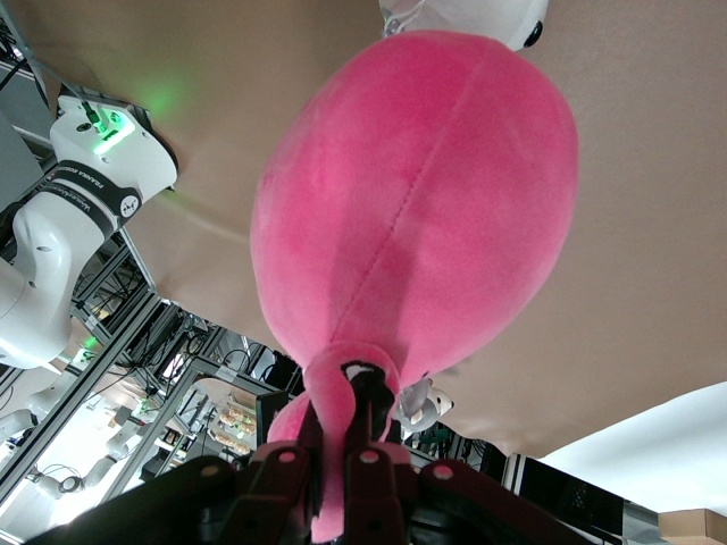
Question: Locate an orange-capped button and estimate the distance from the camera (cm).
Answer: I can't answer that: there isn't an orange-capped button in the photo.

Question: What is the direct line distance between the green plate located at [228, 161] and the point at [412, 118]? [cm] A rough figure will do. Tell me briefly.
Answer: I can't find the green plate in this picture.

Question: Does this frame include the pink toy? Write 1 for yes and 0 for no.
Answer: 1

